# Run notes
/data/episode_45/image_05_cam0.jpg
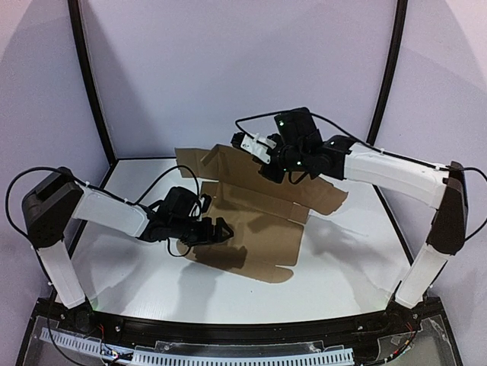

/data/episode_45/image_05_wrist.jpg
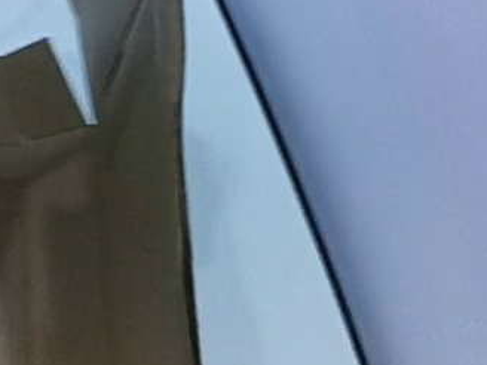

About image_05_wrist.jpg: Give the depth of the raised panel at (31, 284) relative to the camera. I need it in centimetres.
27.8 centimeters
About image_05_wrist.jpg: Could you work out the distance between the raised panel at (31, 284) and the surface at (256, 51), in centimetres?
38.3 centimeters
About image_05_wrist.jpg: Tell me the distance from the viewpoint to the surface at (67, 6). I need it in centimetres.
39.8 centimeters
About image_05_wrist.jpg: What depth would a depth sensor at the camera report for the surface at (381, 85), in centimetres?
47.7 centimeters
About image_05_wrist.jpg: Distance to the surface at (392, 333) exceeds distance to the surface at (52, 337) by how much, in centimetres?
25.8 centimeters
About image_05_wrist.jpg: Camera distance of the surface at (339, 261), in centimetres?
55.8 centimeters
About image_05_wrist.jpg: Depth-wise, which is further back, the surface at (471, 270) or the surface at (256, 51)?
The surface at (256, 51)
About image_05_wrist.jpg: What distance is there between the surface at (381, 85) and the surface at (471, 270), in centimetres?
20.0 centimeters
